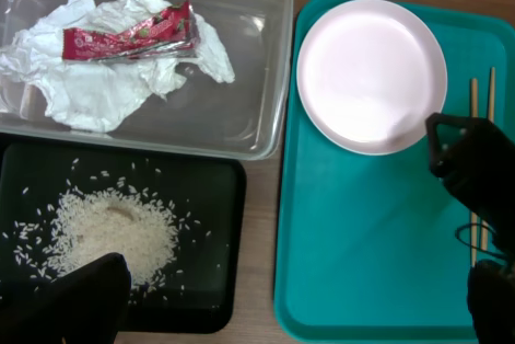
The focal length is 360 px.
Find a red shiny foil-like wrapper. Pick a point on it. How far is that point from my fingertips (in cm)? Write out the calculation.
Where the fingertips would meet: pixel (298, 274), depth: about 9.5 cm
Red shiny foil-like wrapper: pixel (164, 36), depth: about 36.2 cm
Ahead = object depth - fingertip depth = 36.2 - 9.5 = 26.7 cm
Right of the fingertips: about -13.9 cm
Down from the fingertips: about -14.8 cm
Total distance = sqrt(ahead^2 + right^2 + down^2) = sqrt(26.7^2 + (-13.9)^2 + (-14.8)^2) = 33.5 cm
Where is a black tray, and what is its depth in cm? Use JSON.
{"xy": [13, 163], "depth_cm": 37.7}
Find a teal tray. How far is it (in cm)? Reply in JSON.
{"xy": [373, 266], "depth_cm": 43.6}
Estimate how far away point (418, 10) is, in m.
0.449
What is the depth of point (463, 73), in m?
0.464
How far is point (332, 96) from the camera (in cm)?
43.3
